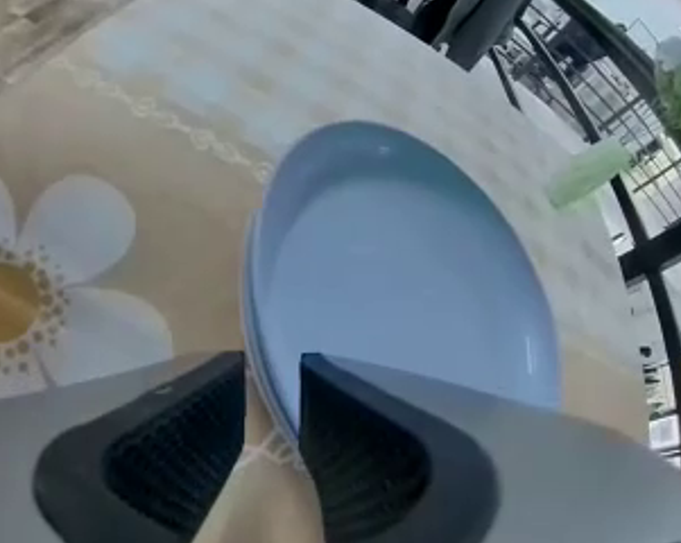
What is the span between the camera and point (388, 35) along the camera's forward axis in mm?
448

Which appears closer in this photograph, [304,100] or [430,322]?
[430,322]

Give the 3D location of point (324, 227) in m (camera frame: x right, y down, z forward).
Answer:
(-0.010, -0.027, 0.213)

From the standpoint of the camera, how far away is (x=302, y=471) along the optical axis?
177 mm

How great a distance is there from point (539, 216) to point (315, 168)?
369mm

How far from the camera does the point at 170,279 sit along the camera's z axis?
0.174 metres

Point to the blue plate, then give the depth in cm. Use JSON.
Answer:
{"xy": [406, 279], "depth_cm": 23.2}

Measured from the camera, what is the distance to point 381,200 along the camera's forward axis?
24.0cm

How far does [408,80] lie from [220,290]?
0.380 metres

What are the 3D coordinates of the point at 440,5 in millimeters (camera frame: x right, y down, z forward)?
(417, -956, 1026)

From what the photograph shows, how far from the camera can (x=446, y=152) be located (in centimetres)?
37.9

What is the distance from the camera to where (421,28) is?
3.710 feet

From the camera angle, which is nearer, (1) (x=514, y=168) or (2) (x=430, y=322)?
(2) (x=430, y=322)

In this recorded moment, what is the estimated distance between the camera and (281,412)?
15.4 centimetres

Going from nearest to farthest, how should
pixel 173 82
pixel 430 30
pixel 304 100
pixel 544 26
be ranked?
1. pixel 173 82
2. pixel 304 100
3. pixel 430 30
4. pixel 544 26

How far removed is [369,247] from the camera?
0.226m

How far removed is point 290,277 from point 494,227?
161mm

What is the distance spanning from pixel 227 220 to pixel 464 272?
0.173 m
